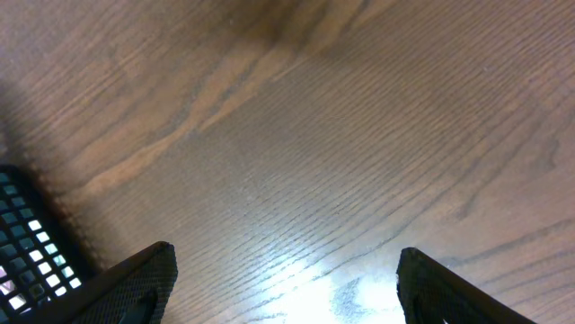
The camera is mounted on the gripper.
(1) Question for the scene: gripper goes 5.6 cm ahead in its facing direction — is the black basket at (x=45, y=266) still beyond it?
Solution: yes
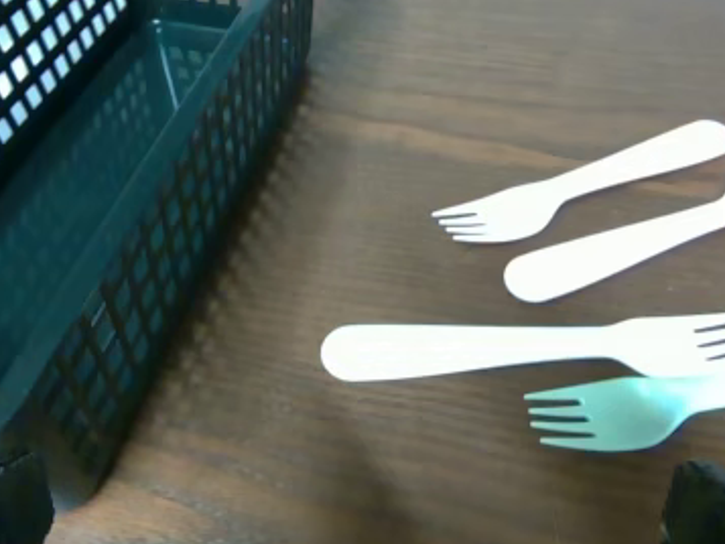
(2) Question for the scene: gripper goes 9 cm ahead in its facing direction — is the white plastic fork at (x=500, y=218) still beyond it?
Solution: yes
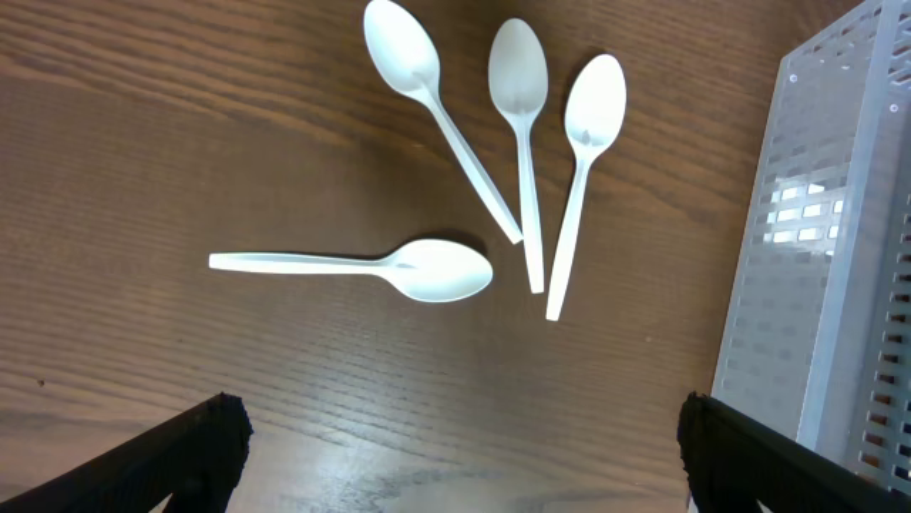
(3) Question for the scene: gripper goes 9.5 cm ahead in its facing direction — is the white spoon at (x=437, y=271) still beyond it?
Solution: yes
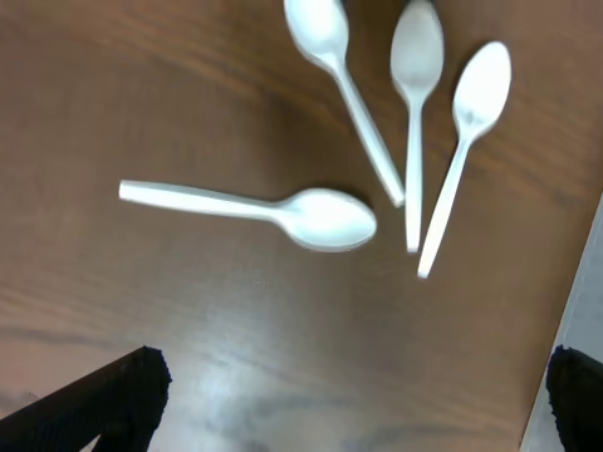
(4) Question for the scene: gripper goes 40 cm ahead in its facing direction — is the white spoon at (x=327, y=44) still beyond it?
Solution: no
